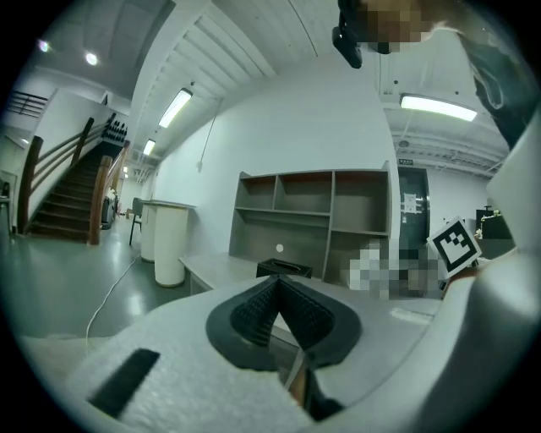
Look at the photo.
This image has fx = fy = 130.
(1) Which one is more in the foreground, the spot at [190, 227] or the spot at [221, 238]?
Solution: The spot at [221, 238]
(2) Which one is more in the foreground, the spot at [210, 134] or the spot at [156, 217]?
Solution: The spot at [156, 217]
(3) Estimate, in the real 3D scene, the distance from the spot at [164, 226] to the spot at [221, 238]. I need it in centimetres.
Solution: 48.5 cm
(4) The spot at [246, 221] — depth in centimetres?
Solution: 90.9 cm
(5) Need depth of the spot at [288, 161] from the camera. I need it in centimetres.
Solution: 81.8 cm
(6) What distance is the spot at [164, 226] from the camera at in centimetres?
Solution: 84.5 cm
